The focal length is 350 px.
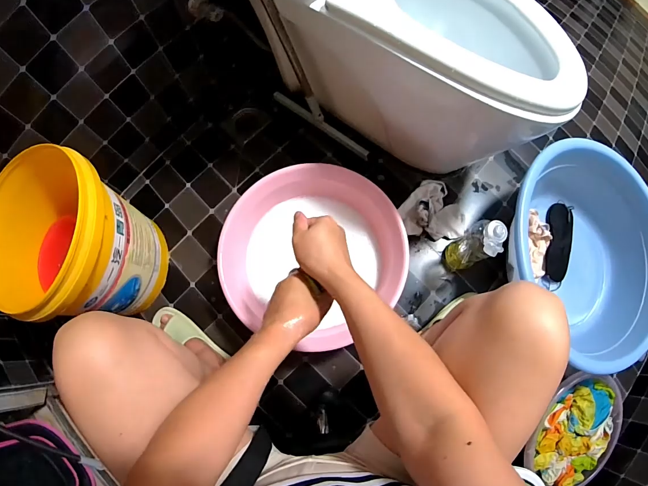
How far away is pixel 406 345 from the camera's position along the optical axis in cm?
33.2

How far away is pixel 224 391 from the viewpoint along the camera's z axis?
0.33 m

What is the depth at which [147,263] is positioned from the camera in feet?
2.14

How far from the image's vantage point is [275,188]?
0.67 m

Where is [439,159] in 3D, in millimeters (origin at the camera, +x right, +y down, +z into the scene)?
(254, -182, 727)

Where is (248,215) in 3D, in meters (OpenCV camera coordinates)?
(-0.145, -0.053, 0.670)

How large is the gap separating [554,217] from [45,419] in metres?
1.43

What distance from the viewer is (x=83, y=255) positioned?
43.7 cm

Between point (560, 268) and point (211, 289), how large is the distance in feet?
2.77

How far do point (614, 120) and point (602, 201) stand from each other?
1.384 ft

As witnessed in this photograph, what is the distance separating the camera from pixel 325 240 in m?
0.43

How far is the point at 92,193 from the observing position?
0.45 metres

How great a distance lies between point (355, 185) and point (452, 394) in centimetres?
44.5

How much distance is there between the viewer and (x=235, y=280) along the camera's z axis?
66.2cm

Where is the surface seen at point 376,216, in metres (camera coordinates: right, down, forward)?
(0.100, -0.050, 0.663)

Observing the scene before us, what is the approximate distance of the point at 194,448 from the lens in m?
0.28

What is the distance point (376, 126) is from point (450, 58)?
0.31 metres
